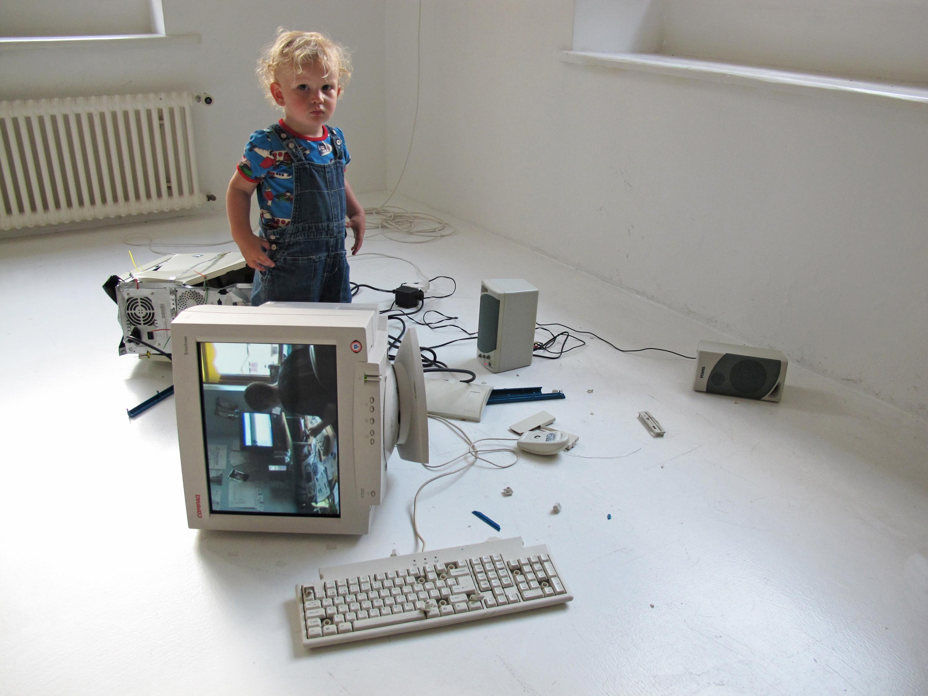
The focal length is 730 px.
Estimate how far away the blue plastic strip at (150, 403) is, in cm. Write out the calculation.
Opposite edges: (127, 415), (174, 388)
True span: about 14.8 cm
Span in the image = sqrt((174 - 127)^2 + (415 - 388)^2) = 54 px
Distance from the camera = focal length * true span / span in the image = 730 * 14.8 / 54 = 200.1 cm
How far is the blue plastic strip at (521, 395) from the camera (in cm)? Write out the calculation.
Opposite edges: (487, 399), (563, 393)
True span: about 22.5 cm
Span in the image = sqrt((563 - 487)^2 + (399 - 393)^2) = 76 px
Distance from the camera = focal length * true span / span in the image = 730 * 22.5 / 76 = 216.1 cm
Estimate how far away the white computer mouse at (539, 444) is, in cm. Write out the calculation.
Opposite edges: (517, 441), (567, 443)
True span: about 12.9 cm
Span in the image = sqrt((567 - 517)^2 + (443 - 441)^2) = 50 px
Distance from the camera = focal length * true span / span in the image = 730 * 12.9 / 50 = 188.3 cm
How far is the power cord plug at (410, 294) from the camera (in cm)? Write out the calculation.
Opposite edges: (393, 292), (424, 292)
True span: about 11.3 cm
Span in the image = 424 - 393 = 31 px
Distance from the camera = focal length * true span / span in the image = 730 * 11.3 / 31 = 266.1 cm
